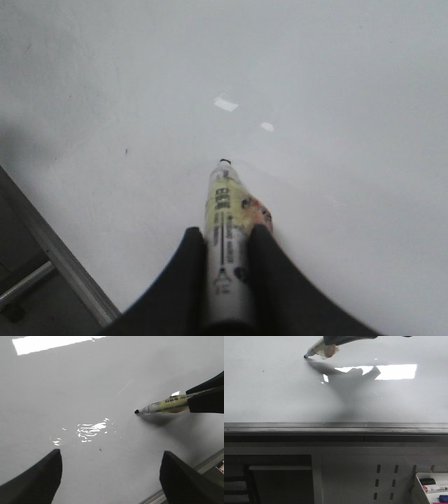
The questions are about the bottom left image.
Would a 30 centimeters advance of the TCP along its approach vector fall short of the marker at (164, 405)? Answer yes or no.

no

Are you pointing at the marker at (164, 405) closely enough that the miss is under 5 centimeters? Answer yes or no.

no

